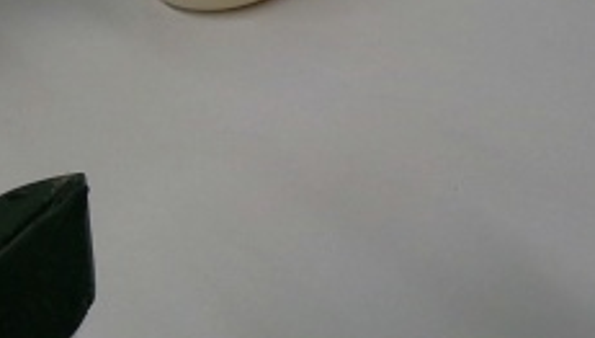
point (78, 218) camera range (mm): 83
depth at point (132, 238) (mm): 219
point (498, 117) vs point (3, 96) nearer: point (498, 117)
extra depth of point (3, 16) over point (256, 220) (mm): 129
